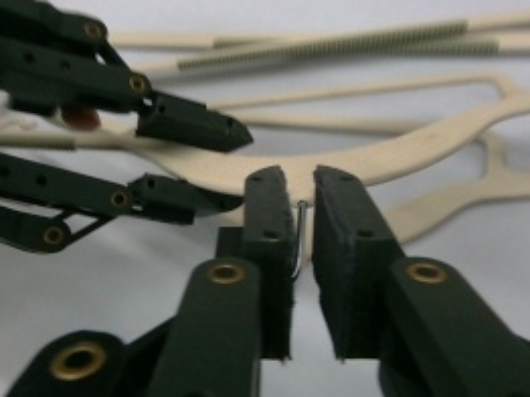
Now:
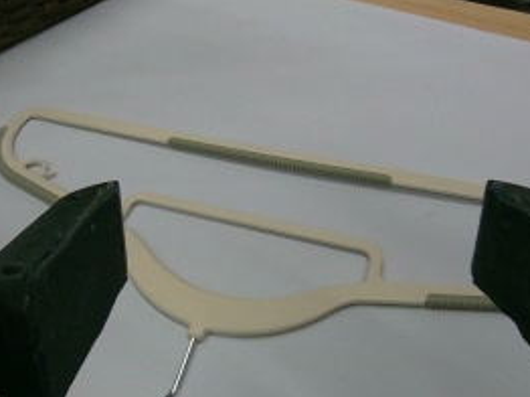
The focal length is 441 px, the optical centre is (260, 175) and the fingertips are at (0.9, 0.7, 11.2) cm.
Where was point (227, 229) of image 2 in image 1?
[306, 137]
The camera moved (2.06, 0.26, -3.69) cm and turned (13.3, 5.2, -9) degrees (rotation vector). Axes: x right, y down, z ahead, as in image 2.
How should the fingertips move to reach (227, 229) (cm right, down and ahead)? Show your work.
In image 1: (306, 137)
Lens distortion: small
Without the rotation = (306, 137) rotated by (-13.3, -5.2, 9) degrees = (263, 244)
Parallax in x = 263 - 227 = 36 px
Pixels from centre = 263 - 260 = 3 px
Depth = (focal length * move right - pixels from centre * move ahead) / parallax = (441 * 2.06 - 3 * (-3.69)) / 36 = (908.46 - (-11.07)) / 36 = 919.53 / 36 = 25.5 cm
Right of the camera = (x - centre x) * depth / focal length = (227 - 260) * 25.5 / 441 = -1.9 cm
Down from the camera = (y - centre y) * depth / focal length = (229 - 175) * 25.5 / 441 = 3.1 cm
Offset = (right, down, depth) - fingertips = (-1.9, 3.1, 25.5) - (0.9, 0.7, 11.2) = (-2.8, 2.4, 14.3) cm
Between the fingers? no
